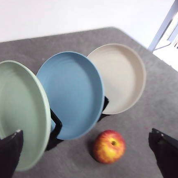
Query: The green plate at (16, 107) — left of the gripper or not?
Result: yep
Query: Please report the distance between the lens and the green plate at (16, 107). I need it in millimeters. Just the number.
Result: 376
